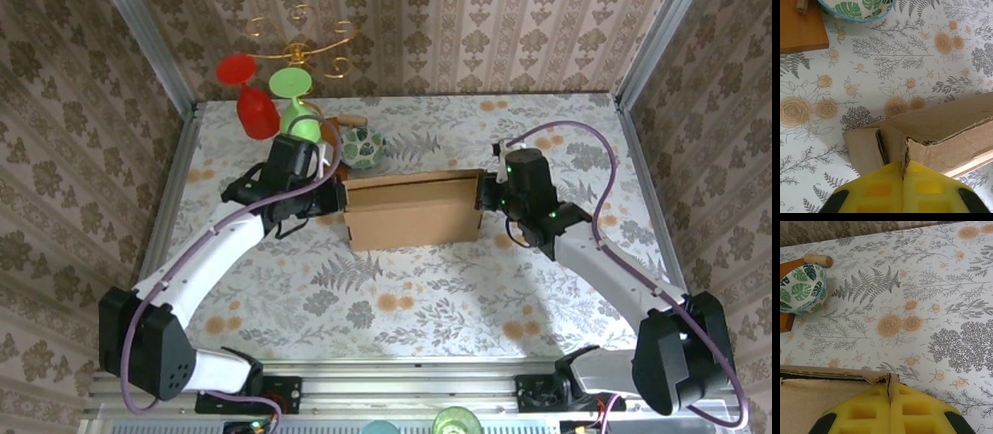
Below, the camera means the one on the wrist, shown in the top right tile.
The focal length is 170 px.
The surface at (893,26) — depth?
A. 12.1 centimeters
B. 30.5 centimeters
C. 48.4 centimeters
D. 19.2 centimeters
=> B
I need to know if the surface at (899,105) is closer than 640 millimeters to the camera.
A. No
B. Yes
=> B
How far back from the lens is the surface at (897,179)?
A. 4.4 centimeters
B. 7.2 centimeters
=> B
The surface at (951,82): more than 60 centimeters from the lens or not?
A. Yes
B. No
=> B
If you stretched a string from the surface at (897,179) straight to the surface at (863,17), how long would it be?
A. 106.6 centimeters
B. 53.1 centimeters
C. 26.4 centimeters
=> C
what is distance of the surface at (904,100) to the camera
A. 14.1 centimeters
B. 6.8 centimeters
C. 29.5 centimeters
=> C
